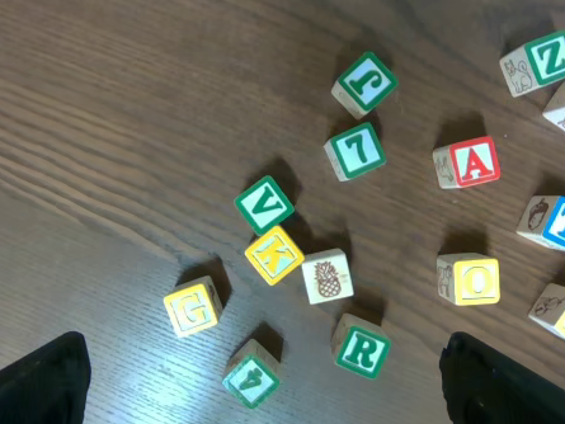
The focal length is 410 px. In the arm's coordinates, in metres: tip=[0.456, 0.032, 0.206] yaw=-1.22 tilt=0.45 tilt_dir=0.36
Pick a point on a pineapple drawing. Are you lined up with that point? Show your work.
Pineapple drawing: pixel (328, 281)
Where the gripper would land: (260, 261)
Error right in the picture ≈ 0.045 m
Error up in the picture ≈ -0.013 m
Picture right, in the arm's axes = (cos(yaw), sin(yaw)) = (cos(-1.22), sin(-1.22)) = (0.344, -0.939)
Picture up, in the arm's axes = (-sin(yaw), cos(yaw)) = (0.939, 0.344)
Move = error right × picture right + error up × picture up = 0.045 × (0.344, -0.939) + (-0.013) × (0.939, 0.344) = (0.003, -0.047) m
Goal = tip + move = (0.456, 0.032) + (0.003, -0.047) = (0.459, -0.015) m
Length of the move = √(0.003² + (-0.047)²) = 0.047 m
Lined up (within 0.02 m)? 0.047 ≥ 0.02, so no
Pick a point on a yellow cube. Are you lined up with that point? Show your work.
Yellow cube: pixel (274, 255)
Where the gripper would land: (260, 261)
Error right in the picture ≈ 0.010 m
Error up in the picture ≈ 0.004 m
Picture right, in the arm's axes = (cos(yaw), sin(yaw)) = (cos(-1.22), sin(-1.22)) = (0.344, -0.939)
Picture up, in the arm's axes = (-sin(yaw), cos(yaw)) = (0.939, 0.344)
Move = error right × picture right + error up × picture up = 0.010 × (0.344, -0.939) + 0.004 × (0.939, 0.344) = (0.007, -0.008) m
Goal = tip + move = (0.456, 0.032) + (0.007, -0.008) = (0.463, 0.024) m
Length of the move = √(0.007² + (-0.008)²) = 0.011 m
Lined up (within 0.02 m)? 0.011 < 0.02, so yes
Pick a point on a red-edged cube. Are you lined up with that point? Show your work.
Red-edged cube: pixel (466, 160)
Where the gripper would land: (260, 261)
Error right in the picture ≈ 0.135 m
Error up in the picture ≈ 0.068 m
Picture right, in the arm's axes = (cos(yaw), sin(yaw)) = (cos(-1.22), sin(-1.22)) = (0.344, -0.939)
Picture up, in the arm's axes = (-sin(yaw), cos(yaw)) = (0.939, 0.344)
Move = error right × picture right + error up × picture up = 0.135 × (0.344, -0.939) + 0.068 × (0.939, 0.344) = (0.110, -0.103) m
Goal = tip + move = (0.456, 0.032) + (0.110, -0.103) = (0.566, -0.071) m
Length of the move = √(0.110² + (-0.103)²) = 0.151 m
Lined up (within 0.02 m)? 0.151 ≥ 0.02, so no
